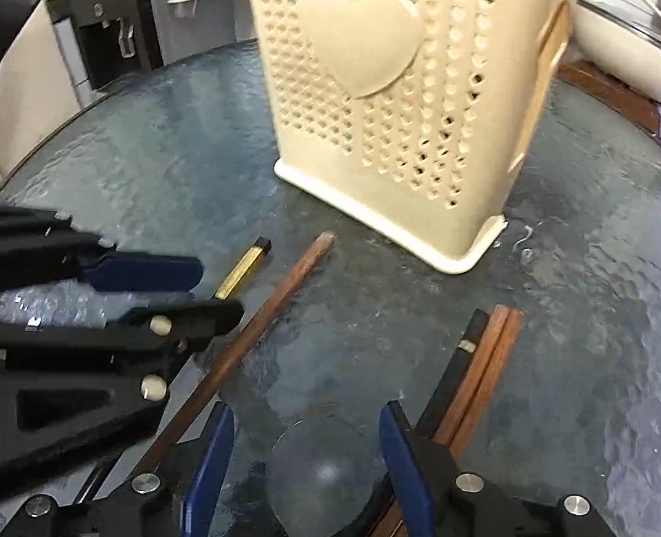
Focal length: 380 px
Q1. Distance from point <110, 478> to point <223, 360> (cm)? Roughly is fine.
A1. 7 cm

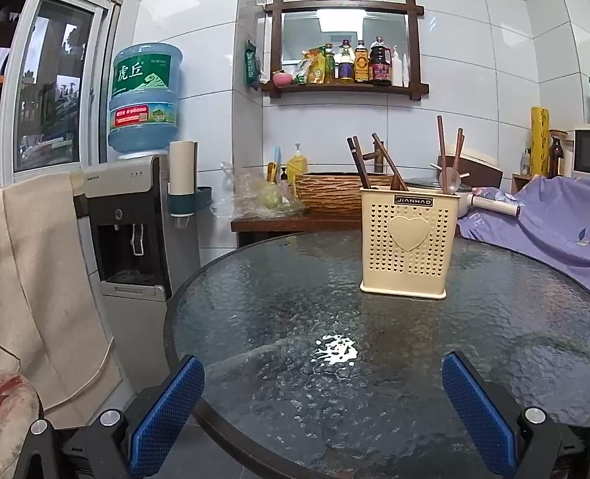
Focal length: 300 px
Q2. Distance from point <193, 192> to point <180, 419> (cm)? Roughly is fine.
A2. 88 cm

